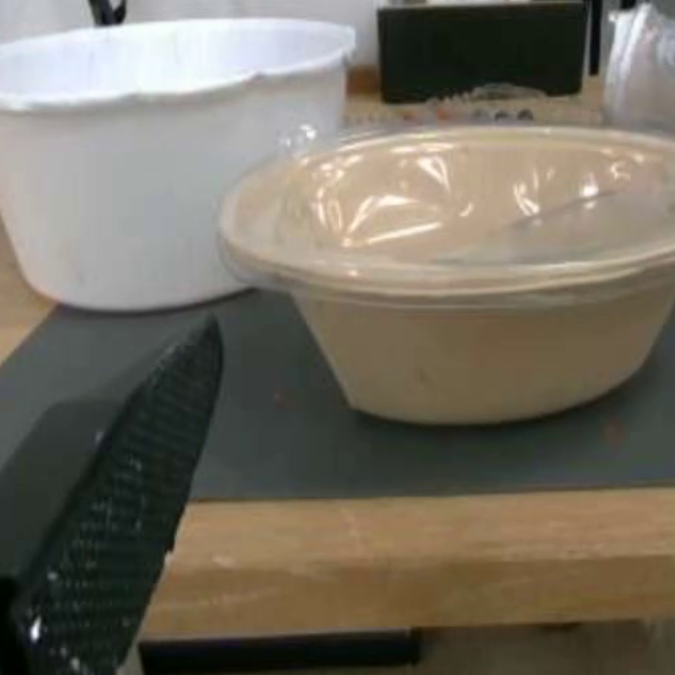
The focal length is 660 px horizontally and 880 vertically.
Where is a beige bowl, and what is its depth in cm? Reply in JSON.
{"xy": [478, 273], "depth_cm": 19.3}
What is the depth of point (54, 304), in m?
0.353
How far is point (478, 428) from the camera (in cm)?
25.4
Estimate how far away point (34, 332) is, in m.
0.327
